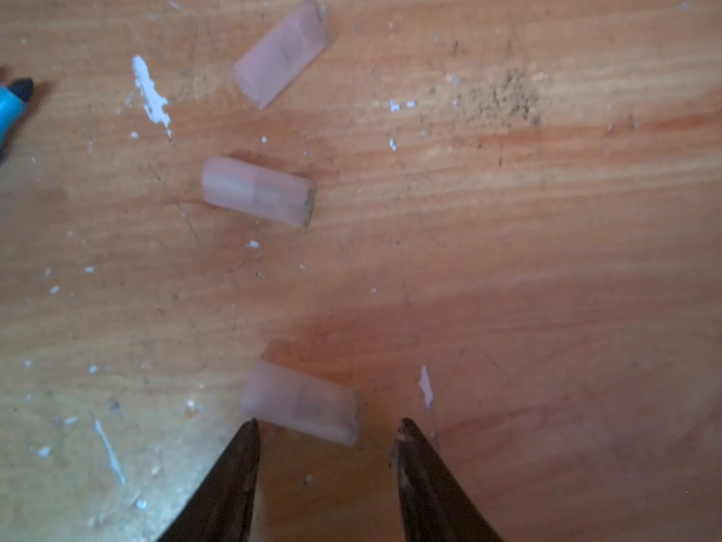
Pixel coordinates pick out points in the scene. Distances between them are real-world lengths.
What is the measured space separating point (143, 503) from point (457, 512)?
9.4cm

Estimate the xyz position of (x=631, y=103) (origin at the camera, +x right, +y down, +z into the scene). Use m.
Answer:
(0.106, -0.062, 0.130)

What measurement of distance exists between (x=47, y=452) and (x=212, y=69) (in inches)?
5.27

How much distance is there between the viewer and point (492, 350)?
0.368 feet

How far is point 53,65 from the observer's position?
98 mm

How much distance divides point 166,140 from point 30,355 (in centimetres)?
8.1

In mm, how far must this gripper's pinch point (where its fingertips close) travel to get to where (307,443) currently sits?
9

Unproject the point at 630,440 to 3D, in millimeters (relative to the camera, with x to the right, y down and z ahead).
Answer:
(91, 54, 116)

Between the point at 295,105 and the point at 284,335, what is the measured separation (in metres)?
0.08

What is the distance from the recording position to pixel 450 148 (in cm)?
11.8

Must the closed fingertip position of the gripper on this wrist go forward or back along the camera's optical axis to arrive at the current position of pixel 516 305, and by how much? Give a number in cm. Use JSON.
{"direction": "forward", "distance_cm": 2.0}

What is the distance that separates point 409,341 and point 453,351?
16 millimetres

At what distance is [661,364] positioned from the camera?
4.74 inches

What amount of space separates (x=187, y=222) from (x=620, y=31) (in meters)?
0.19

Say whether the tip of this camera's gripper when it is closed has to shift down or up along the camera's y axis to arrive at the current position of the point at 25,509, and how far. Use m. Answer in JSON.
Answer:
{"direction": "down", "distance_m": 0.022}

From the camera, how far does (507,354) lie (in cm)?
11.3

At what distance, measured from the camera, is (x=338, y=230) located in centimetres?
10.8

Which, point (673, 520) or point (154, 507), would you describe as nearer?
point (154, 507)

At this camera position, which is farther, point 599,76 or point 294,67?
point 599,76

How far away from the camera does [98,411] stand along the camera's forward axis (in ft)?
0.30

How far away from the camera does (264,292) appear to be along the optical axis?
0.10 metres

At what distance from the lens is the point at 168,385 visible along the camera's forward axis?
0.10 meters

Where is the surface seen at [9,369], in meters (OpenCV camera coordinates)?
(-0.115, 0.030, 0.088)

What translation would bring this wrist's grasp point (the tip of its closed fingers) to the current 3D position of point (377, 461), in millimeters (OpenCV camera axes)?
(16, 11, 7)
